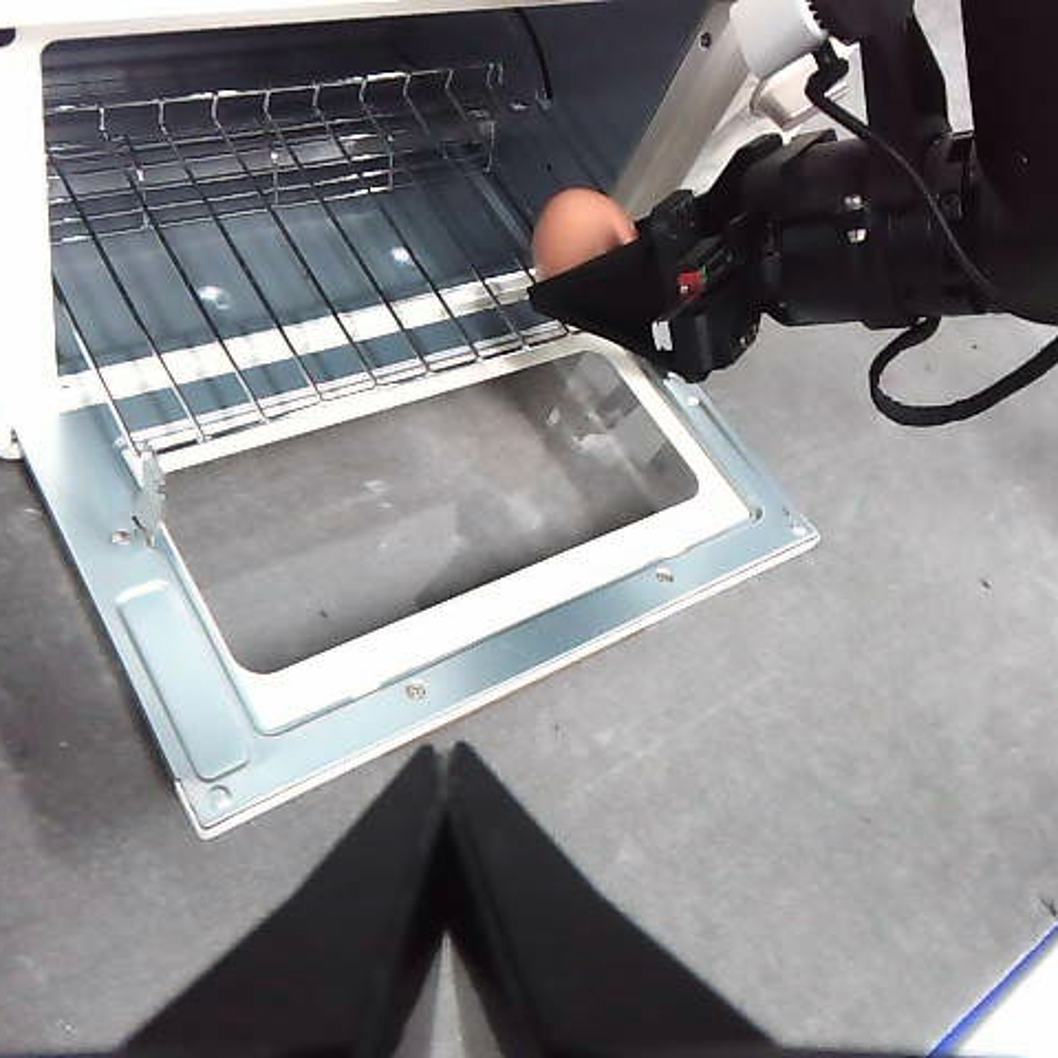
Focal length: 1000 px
> Can you tell how far the door near (x=452, y=664) is from the camera in centimeters? Format: JSON
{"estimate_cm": 37.0}
> The egg near (x=583, y=228) width in centimeters? Format: JSON
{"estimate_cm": 4.1}
> Checking: how far is the egg near (x=583, y=228) from the door near (x=452, y=664) in centimeters? Format: JSON
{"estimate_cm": 19.3}
> Depth reading at the egg near (x=583, y=228) in centimeters? Format: JSON
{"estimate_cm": 42.2}
